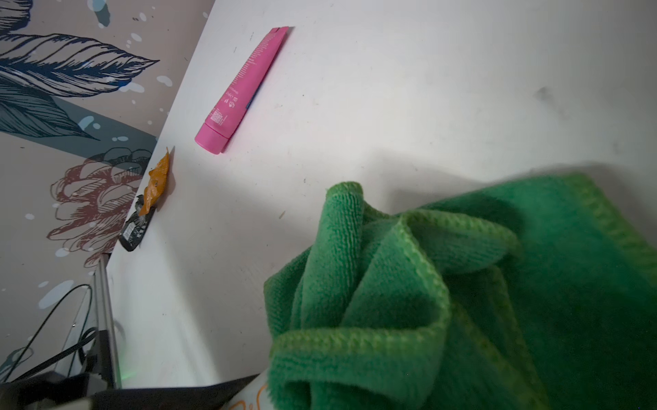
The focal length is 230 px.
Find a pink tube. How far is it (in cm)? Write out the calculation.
Location: (245, 89)
Opposite edges: (205, 149), (279, 27)
Apparent size = √((279 − 205)² + (149 − 27)²) = 143 px
Physical size ≈ 13.5 cm
Distance from the camera = focal length × physical size ÷ apparent size = 230 × 13.5 ÷ 143 = 21.7 cm
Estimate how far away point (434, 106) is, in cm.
10.3
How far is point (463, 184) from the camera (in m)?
0.090
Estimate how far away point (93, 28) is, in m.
0.407
